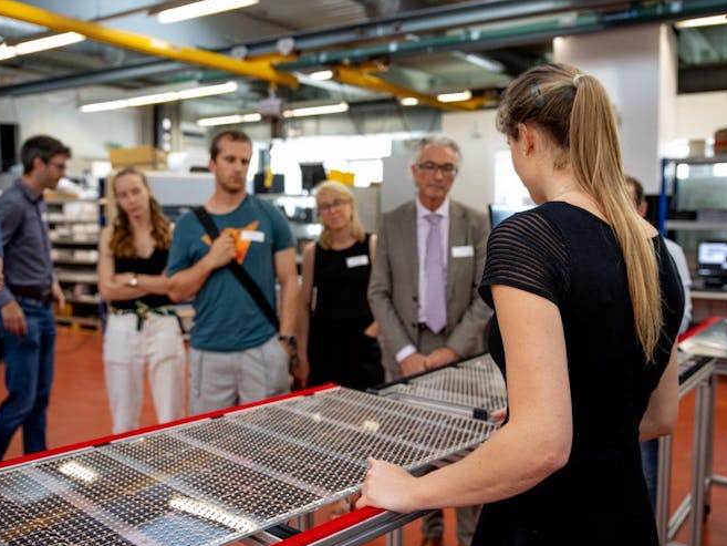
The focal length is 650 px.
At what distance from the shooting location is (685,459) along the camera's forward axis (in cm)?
389

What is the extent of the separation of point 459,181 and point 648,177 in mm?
4580

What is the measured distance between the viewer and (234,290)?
8.14 ft

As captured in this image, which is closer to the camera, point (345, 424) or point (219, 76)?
point (345, 424)

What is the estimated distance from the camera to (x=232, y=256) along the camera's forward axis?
2.45m

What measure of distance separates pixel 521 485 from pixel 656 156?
5648 mm

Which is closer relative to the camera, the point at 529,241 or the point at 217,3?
the point at 529,241

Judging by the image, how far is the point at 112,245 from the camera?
124 inches

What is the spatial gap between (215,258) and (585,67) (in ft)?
16.4

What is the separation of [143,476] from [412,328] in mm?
1518

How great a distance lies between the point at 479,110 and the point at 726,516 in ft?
29.6

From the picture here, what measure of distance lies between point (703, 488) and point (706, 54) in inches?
327

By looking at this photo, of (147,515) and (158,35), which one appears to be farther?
(158,35)

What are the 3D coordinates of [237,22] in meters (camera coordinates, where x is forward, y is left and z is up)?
(8.32, 1.60, 3.17)

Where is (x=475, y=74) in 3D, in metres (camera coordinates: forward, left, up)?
(10.50, -1.81, 3.20)

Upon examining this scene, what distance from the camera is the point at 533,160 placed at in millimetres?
1021

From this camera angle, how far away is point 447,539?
2.81 meters

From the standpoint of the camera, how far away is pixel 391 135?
41.4 ft

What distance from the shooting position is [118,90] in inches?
501

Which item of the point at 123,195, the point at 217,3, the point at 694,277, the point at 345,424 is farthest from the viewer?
the point at 694,277

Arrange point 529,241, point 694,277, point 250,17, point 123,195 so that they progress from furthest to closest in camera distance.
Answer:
point 250,17 → point 694,277 → point 123,195 → point 529,241

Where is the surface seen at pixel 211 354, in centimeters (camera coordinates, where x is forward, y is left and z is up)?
(249, 57, -31)

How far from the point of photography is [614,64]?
603 cm
